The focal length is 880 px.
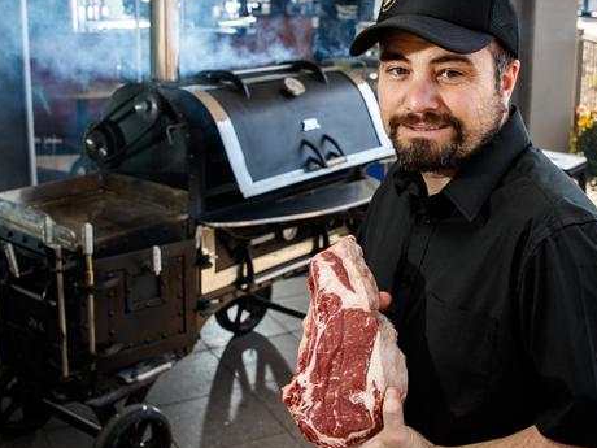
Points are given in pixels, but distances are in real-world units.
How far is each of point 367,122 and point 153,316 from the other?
78.7 inches

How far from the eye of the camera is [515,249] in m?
1.91

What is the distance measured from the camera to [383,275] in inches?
92.4

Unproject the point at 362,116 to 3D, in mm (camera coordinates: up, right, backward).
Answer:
(700, 418, -5688)

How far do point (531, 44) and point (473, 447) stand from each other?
6.66 meters

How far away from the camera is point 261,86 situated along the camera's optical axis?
5.24m

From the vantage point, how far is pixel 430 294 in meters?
2.09

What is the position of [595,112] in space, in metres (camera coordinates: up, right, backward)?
(1.10, 2.92, -8.54)

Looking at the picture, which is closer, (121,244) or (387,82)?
(387,82)

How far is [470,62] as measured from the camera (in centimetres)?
201

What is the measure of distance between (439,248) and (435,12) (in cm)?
56

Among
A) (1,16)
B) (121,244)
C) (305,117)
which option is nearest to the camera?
(121,244)

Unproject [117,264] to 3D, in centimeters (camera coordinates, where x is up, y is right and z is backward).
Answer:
(-20, -88, -433)

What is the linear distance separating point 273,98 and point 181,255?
1.16m

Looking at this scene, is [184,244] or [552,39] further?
[552,39]

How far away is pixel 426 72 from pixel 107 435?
3.10m

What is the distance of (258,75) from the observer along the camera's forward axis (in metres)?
5.41

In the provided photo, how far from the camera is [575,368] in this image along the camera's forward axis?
1.77 meters

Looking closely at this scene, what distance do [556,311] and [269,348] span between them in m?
4.67

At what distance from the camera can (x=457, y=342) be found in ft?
6.56

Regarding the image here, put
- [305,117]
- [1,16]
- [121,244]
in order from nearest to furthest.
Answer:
[121,244], [305,117], [1,16]

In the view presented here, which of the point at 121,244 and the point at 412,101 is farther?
the point at 121,244

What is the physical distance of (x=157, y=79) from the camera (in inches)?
219
